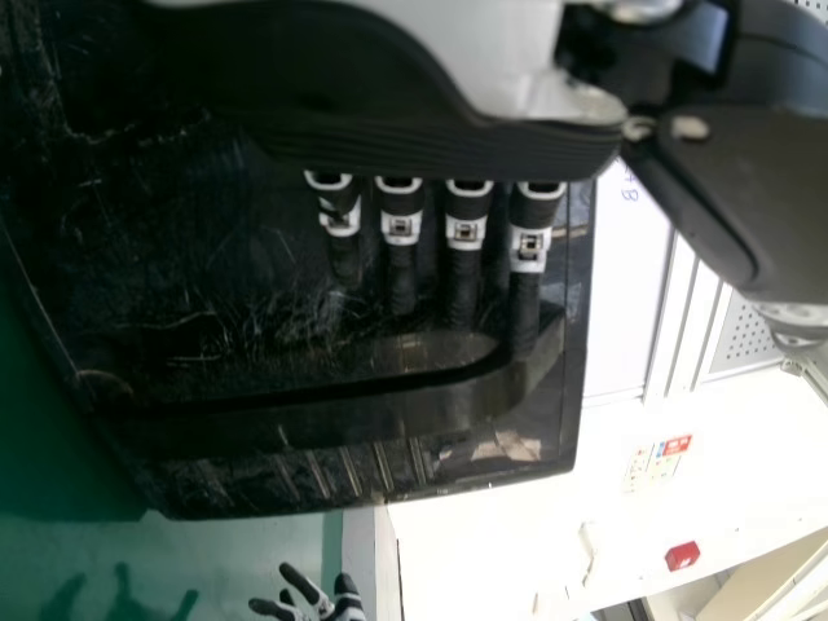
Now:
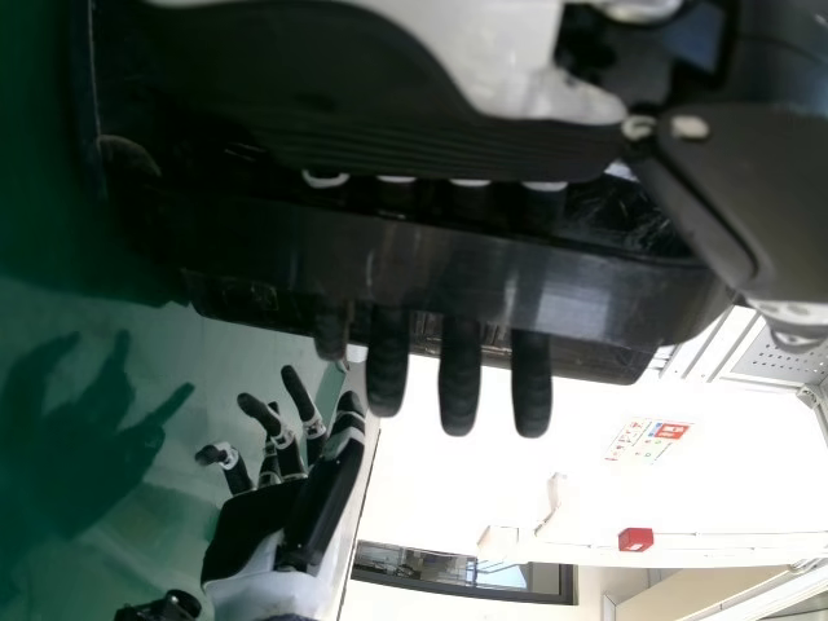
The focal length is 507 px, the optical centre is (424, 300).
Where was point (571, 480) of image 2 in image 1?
[599, 524]
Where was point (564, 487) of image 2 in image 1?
[595, 532]
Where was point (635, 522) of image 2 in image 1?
[675, 540]
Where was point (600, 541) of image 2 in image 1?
[650, 569]
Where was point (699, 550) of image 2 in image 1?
[747, 541]
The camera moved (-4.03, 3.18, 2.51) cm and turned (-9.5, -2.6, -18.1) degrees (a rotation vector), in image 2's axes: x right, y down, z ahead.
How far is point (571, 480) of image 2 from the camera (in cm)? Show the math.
In image 1: (599, 524)
Lens distortion: too large to triangulate
Estimated depth: about 112.8 cm
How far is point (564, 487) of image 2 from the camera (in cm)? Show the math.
In image 1: (595, 532)
Lens distortion: too large to triangulate
Estimated depth: about 111.5 cm
